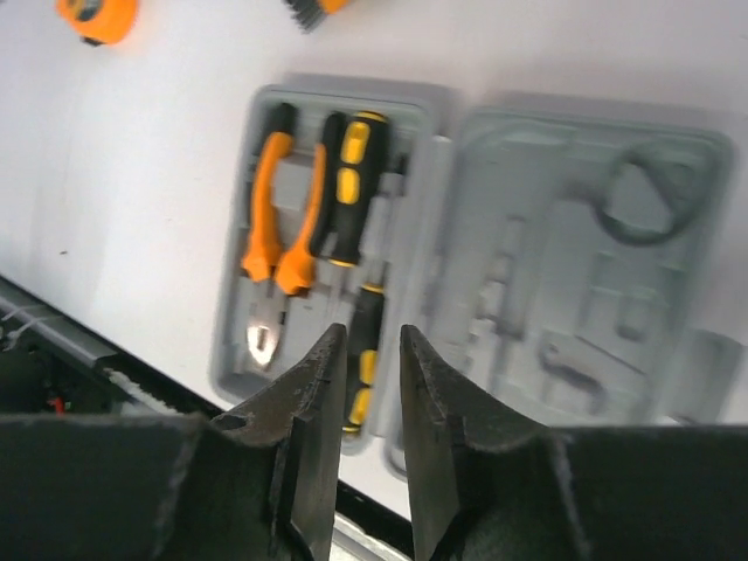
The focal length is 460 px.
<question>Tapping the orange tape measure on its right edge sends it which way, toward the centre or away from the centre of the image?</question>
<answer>Away from the centre</answer>
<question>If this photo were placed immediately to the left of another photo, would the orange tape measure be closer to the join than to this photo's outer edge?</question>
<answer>No</answer>
